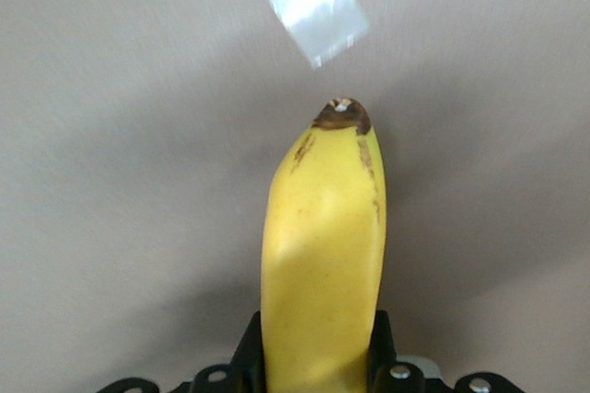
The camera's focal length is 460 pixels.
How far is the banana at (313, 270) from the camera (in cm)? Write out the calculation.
Actual size ~ 3.4 cm
Opposite edges: (262, 267), (379, 275)
Size in the image = sqrt((379 - 262)**2 + (275 - 267)**2) = 117 px
Depth = focal length * actual size / size in the image = 460 * 3.4 / 117 = 13.4 cm
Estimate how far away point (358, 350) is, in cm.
13.4
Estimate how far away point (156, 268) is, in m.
0.161
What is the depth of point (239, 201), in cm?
15.8
